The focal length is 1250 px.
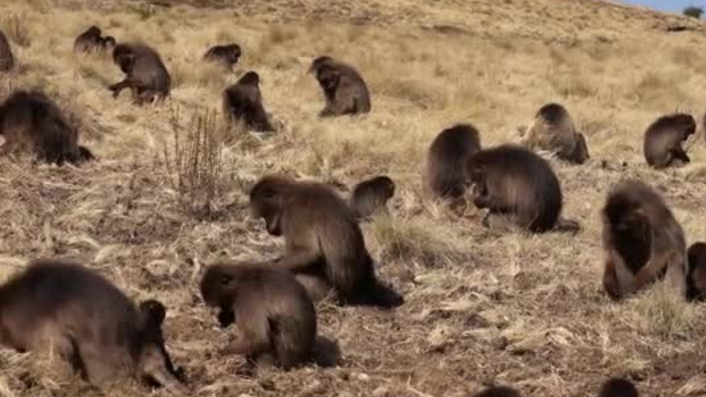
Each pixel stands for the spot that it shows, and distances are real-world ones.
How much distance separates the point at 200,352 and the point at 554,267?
3699mm

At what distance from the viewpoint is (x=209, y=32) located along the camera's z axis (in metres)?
27.2

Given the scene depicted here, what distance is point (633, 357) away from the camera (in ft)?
26.8

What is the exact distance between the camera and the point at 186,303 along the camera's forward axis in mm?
8603

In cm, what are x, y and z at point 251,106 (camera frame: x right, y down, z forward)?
(-126, -113, 1531)

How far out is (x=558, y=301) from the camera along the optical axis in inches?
368

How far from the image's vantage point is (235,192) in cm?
1132

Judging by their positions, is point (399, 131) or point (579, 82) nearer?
point (399, 131)

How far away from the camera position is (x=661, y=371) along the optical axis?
26.5 feet

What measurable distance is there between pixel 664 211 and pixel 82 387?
4.87 metres

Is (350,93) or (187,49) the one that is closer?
(350,93)

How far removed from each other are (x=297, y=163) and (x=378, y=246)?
3113 millimetres

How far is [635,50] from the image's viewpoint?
39.2 meters

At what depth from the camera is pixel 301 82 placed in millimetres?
20975

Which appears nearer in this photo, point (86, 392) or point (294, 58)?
point (86, 392)

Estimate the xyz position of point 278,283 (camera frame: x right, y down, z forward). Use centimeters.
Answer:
(-45, 51, 749)

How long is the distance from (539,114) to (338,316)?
27.9 ft

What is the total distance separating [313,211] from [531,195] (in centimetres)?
342

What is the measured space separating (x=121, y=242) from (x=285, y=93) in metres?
10.5

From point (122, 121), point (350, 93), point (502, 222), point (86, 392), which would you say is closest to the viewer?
point (86, 392)

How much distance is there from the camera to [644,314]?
348 inches

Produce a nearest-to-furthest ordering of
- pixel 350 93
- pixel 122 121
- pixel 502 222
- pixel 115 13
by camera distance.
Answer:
pixel 502 222 < pixel 122 121 < pixel 350 93 < pixel 115 13

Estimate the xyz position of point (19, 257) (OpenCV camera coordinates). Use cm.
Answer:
(-245, 43, 909)
